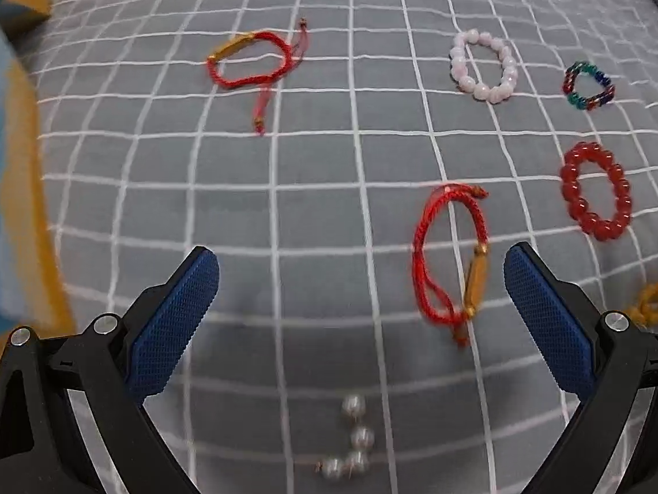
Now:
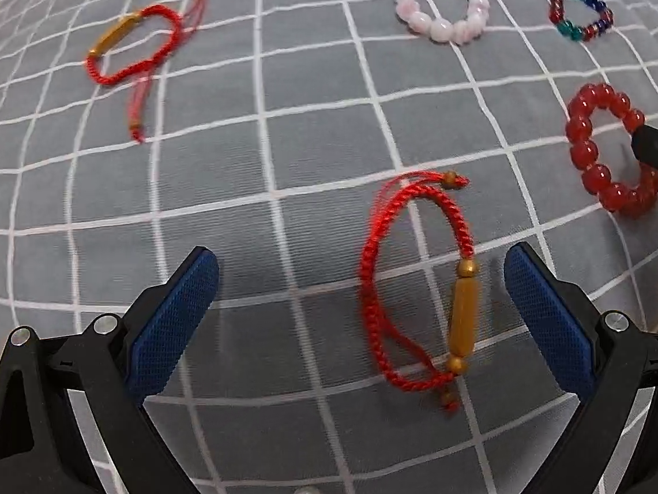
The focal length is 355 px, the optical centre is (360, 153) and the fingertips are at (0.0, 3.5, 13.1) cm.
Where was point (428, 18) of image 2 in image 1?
[473, 81]
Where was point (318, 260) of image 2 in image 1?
[387, 230]
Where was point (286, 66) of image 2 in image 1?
[372, 100]
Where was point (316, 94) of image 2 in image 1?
[393, 123]
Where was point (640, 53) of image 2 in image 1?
[632, 122]
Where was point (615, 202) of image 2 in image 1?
[591, 227]
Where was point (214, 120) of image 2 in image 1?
[321, 129]
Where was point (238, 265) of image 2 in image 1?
[334, 226]
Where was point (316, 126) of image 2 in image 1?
[392, 144]
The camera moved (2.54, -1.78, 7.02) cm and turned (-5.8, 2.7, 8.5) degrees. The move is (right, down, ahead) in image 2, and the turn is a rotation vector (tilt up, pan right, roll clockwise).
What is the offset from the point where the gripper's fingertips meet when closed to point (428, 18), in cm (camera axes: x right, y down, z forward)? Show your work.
Match in image 1: (473, 81)
Lens distortion: too large to triangulate
Depth by eye ≈ 17.3 cm
Right of the camera ≈ 3.5 cm
Down from the camera ≈ -7.0 cm
From the fingertips = (right, down, depth) − fingertips = (3.5, -7.0, 17.3) − (0.0, 3.5, 13.1) = (3.5, -10.5, 4.2) cm
Between the fingers? no
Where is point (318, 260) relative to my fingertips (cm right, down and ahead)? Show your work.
Match in image 1: (387, 230)
Lens distortion: small
With the camera's turn undone = (387, 230) rotated by (5.8, -2.7, -8.5) degrees = (378, 190)
Disparity in y = 190 − 260 = -70 px
Pixels from centre = 190 − 153 = 37 px
Depth = (focal length × move down − pixels from centre × move ahead) ÷ disparity = (355 × (-1.78) − 37 × 7.02) ÷ (-70) = (-631.9 − 259.74) ÷ (-70) = -891.64 ÷ (-70) = 12.7 cm
Right of the camera ≈ -1.5 cm
Down from the camera ≈ 4.0 cm
From the fingertips = (right, down, depth) − fingertips = (-1.5, 4.0, 12.7) − (0.0, 3.5, 13.1) = (-1.5, 0.5, -0.4) cm
Between the fingers? yes
